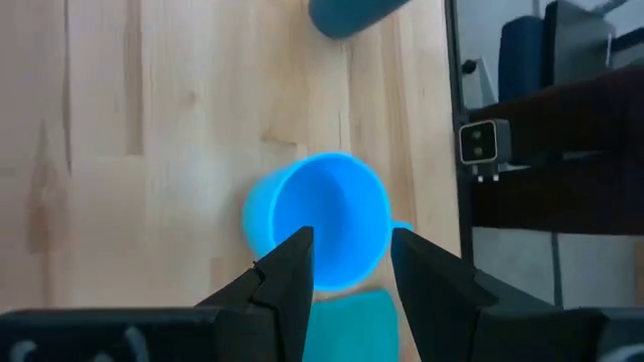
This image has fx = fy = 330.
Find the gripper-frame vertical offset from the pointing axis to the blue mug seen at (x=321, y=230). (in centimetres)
down by 7.2 centimetres
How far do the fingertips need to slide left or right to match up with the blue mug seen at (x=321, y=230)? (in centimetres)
left by 1.3 centimetres
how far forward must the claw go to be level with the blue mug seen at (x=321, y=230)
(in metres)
~0.143 metres
